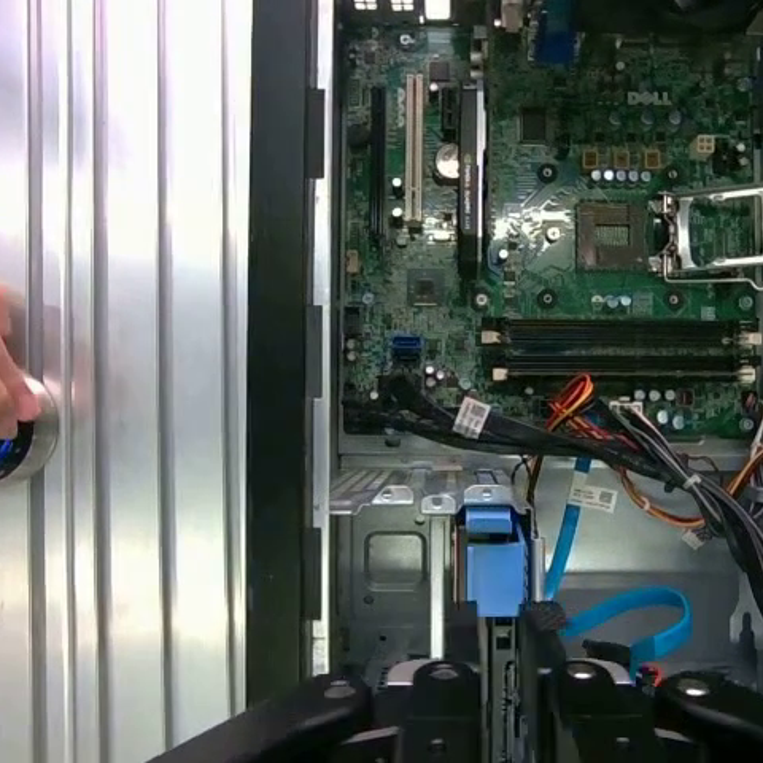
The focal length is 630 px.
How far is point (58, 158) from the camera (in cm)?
38.4
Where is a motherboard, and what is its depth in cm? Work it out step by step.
Position in the image: (507, 166)
Edges: (547, 398), (551, 52)
Size in the image = sqrt((551 - 547)^2 + (398 - 52)^2) = 346 px
Physical size ≈ 20.4 cm
Distance = focal length * physical size / size in the image = 630 * 20.4 / 346 = 37.1 cm
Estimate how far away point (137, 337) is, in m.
0.384
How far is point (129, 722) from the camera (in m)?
0.382
